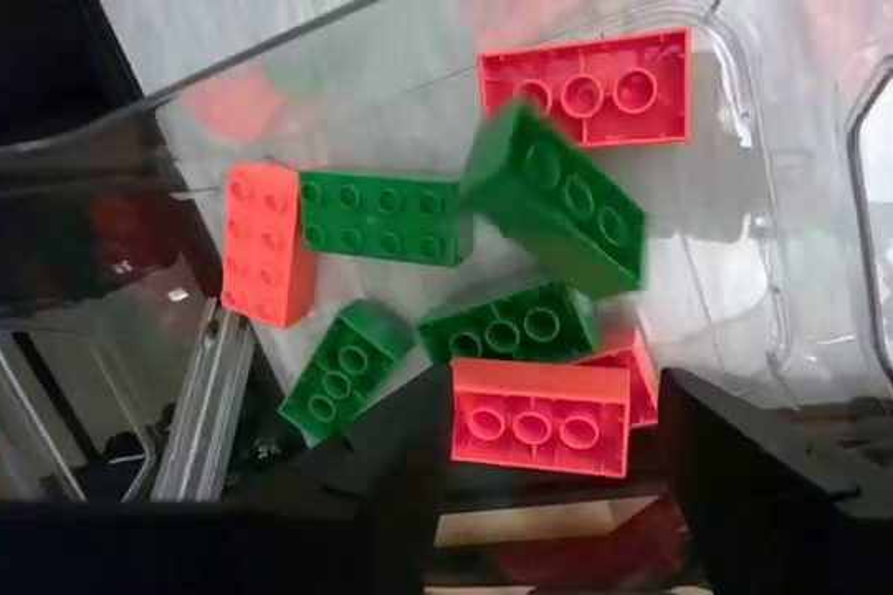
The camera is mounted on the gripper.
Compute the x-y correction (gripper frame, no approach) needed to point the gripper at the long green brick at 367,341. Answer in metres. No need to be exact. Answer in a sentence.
You'd move 0.07 metres to the left and 0.04 metres down.
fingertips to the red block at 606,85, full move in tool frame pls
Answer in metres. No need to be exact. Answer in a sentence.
Measured from the fingertips in the end effector's frame, the red block at 606,85 lies 0.02 metres to the right, 0.06 metres up and 0.08 metres forward.
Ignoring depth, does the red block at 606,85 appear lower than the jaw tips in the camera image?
No.
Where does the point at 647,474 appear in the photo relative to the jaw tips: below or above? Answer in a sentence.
In the photo, the point at 647,474 is below the jaw tips.
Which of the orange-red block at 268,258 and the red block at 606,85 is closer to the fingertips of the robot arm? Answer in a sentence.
The closer one is the red block.
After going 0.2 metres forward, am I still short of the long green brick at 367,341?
no
